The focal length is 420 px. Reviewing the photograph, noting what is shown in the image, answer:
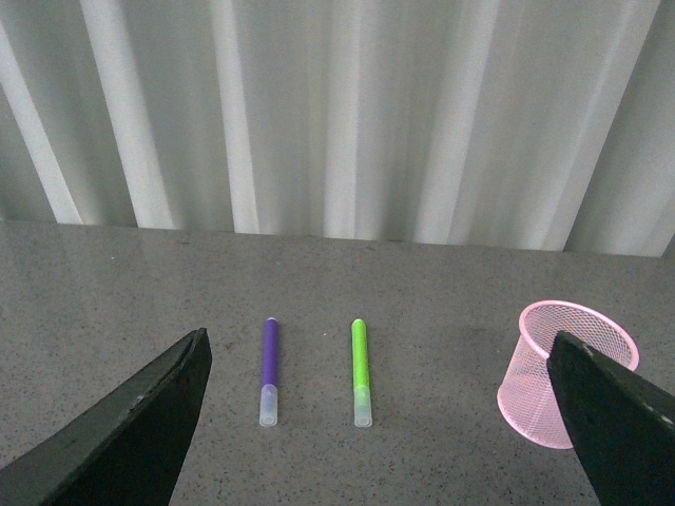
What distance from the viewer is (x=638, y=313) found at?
53.5cm

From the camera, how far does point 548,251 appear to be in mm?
666

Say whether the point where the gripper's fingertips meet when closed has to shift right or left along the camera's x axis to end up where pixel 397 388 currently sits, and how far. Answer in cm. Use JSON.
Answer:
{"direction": "right", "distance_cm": 5.0}

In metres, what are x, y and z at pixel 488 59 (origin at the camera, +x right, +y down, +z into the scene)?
(0.186, -0.246, 0.515)

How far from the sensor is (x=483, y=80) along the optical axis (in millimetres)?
528

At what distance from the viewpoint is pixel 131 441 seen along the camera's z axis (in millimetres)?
68

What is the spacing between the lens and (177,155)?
62.7 cm

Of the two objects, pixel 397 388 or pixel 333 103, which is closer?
pixel 397 388

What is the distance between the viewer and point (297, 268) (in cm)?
59.2

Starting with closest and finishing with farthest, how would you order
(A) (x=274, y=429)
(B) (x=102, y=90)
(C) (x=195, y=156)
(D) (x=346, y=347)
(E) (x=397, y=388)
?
(A) (x=274, y=429)
(E) (x=397, y=388)
(D) (x=346, y=347)
(B) (x=102, y=90)
(C) (x=195, y=156)

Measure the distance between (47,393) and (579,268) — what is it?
68.6cm

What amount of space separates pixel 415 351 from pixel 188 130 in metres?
0.451

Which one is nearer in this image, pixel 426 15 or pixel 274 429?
pixel 274 429

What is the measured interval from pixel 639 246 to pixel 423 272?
1.217ft

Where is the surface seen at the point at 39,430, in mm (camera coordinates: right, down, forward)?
(-258, 148, 361)

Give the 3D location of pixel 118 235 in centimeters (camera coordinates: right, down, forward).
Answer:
(-34.1, -3.7, 65.2)

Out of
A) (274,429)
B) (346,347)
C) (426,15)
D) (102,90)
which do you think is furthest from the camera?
(102,90)

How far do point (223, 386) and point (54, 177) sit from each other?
44.6cm

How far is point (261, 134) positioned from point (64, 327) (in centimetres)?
33.9

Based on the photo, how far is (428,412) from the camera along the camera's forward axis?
1.288 feet

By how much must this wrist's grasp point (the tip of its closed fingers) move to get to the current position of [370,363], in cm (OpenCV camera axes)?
(2.6, 8.8, 34.2)

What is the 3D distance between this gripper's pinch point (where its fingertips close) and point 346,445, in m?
0.294

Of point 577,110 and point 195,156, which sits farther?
point 195,156

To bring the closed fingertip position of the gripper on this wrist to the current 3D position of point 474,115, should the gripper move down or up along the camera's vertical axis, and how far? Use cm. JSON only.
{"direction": "up", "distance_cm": 21.0}

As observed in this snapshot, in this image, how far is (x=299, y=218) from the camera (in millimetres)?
699

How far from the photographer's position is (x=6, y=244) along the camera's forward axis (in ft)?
2.035

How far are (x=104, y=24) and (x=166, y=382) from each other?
57.6 centimetres
